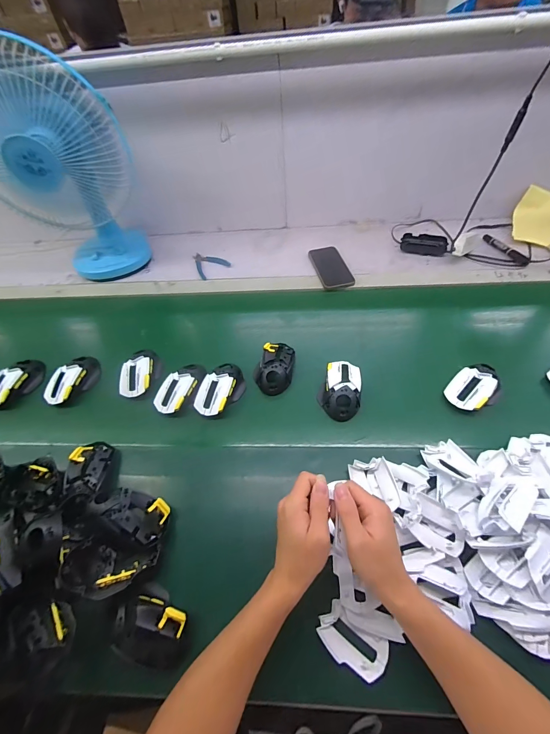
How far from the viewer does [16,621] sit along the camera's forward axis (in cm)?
38.8

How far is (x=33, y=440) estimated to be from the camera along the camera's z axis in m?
0.570

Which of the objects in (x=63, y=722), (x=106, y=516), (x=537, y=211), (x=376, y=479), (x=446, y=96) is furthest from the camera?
(x=537, y=211)

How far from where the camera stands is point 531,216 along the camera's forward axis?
2.663 feet

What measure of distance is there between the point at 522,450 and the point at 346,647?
36.5 cm

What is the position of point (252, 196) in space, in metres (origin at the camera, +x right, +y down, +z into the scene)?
(-0.067, -0.497, 0.927)

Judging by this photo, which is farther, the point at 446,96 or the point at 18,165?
the point at 446,96

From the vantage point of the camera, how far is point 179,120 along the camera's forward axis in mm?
848

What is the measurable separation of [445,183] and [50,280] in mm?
1103

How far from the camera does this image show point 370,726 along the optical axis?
42.0 cm

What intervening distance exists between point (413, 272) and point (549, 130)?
463 mm

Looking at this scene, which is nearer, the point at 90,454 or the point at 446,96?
the point at 90,454

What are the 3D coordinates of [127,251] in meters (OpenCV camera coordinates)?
(-0.393, -0.307, 0.845)

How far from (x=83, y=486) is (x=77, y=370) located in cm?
23.9

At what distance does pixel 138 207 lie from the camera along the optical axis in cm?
86.8

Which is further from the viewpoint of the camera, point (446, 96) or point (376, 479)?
point (446, 96)

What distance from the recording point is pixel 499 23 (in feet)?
1.944

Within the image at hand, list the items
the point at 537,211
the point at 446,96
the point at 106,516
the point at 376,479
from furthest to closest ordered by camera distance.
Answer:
the point at 537,211 > the point at 446,96 > the point at 376,479 > the point at 106,516

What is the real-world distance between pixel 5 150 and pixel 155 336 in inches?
16.11

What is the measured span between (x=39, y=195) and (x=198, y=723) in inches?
35.11

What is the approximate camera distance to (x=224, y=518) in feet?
1.524

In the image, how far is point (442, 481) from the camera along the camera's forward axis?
1.488 feet

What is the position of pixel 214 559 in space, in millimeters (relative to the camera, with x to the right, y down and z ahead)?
(-83, 262, 435)
